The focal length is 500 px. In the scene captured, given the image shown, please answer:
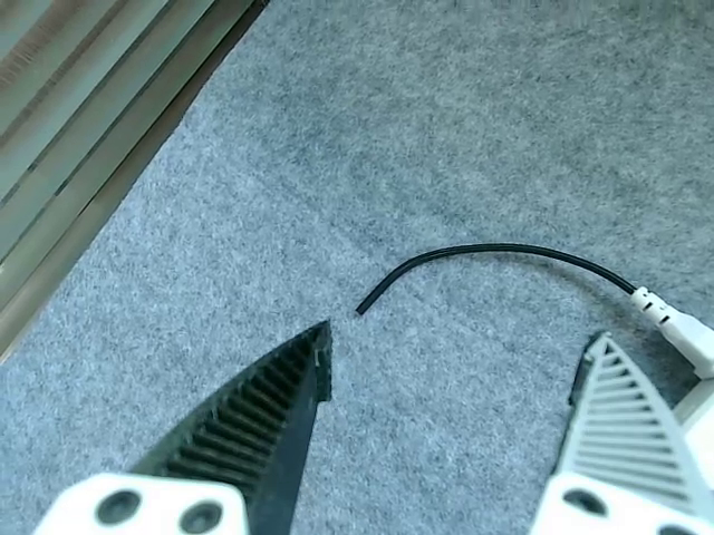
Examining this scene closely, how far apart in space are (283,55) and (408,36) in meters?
0.072

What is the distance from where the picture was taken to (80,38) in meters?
0.255

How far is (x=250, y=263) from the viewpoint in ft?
0.854

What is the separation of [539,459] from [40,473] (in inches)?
9.73

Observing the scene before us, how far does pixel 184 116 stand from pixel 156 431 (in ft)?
0.576

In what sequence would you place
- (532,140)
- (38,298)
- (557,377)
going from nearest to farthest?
(557,377)
(532,140)
(38,298)

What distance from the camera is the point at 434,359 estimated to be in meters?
0.224

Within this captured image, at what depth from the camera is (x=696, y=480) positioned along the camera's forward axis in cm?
7.8

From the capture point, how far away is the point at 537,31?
0.250 metres

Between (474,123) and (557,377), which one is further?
(474,123)

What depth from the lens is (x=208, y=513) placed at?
2.91 inches

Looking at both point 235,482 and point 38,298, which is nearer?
point 235,482

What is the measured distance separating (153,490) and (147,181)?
0.248 meters

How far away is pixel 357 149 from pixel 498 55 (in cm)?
8.4

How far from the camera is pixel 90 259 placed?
28.8cm

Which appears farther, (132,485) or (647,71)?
(647,71)

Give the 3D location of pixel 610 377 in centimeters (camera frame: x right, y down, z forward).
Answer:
(5.3, 2.3, 10.5)

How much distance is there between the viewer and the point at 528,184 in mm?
232

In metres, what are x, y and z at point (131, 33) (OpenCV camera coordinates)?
(-0.121, -0.127, 0.273)

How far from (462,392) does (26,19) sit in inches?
10.29

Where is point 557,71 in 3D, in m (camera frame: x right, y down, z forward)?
(0.097, -0.094, 0.242)

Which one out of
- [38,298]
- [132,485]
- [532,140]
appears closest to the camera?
[132,485]

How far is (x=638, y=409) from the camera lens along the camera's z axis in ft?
0.312
